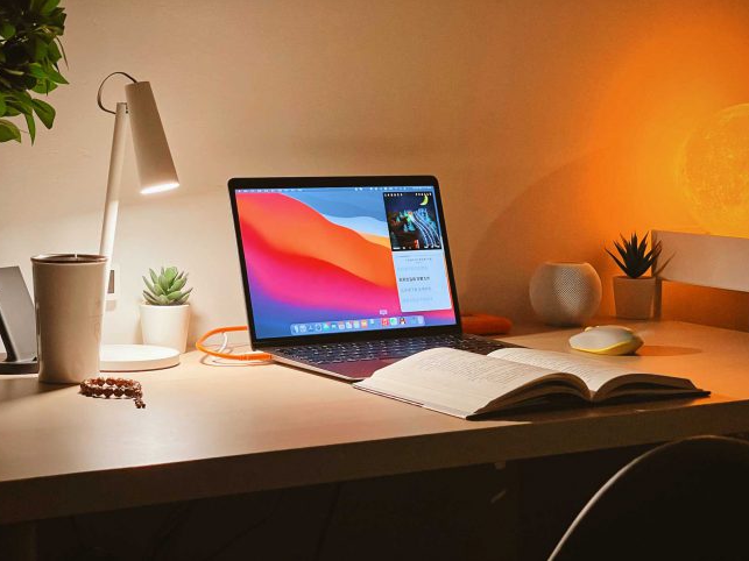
Which object, the desk lamp or the white tumbler, has the longer longest side? Reply in plain English.
=> my pick is the desk lamp
Give me the range from the camera to the laptop at (x=347, y=271). Reply in plain English.
=> 6.8 feet or so.
Is the book page at (x=456, y=378) bigger than the laptop keyboard, or the other way around? Reply in plain English.
=> The laptop keyboard.
Depth estimate for the book page at (x=456, y=378), please. Reply in plain English.
=> Approximately 5.7 feet.
